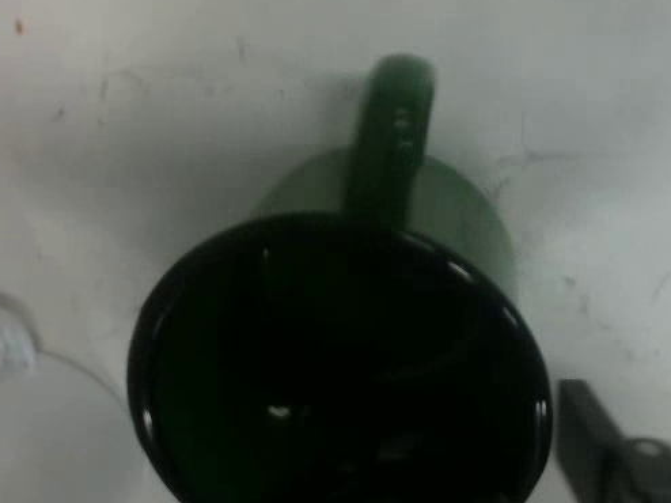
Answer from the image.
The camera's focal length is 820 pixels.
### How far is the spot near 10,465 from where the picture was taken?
Approx. 9.7 inches

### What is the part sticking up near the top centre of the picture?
A handle

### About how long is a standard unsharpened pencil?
About 19 cm

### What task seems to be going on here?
Probably reaching for a mug

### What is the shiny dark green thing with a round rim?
A mug

